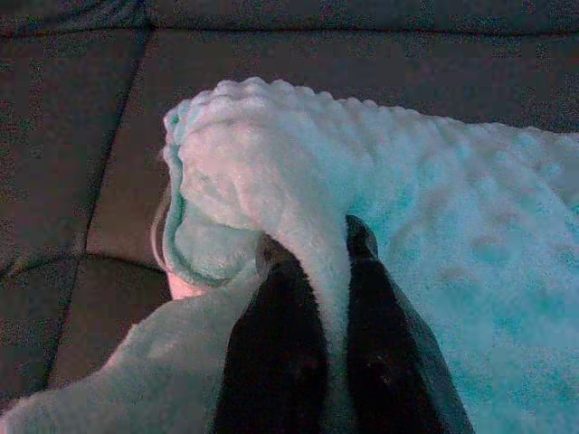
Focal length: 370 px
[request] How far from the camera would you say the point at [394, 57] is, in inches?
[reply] around 15.3 in
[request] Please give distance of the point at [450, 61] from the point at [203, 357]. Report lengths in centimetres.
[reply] around 40.9 cm
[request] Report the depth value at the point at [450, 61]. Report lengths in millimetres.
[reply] around 386 mm
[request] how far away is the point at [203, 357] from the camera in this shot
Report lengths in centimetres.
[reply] around 7.6 cm
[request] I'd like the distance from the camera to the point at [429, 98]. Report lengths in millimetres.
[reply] around 358 mm
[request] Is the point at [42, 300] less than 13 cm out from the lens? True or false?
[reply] false
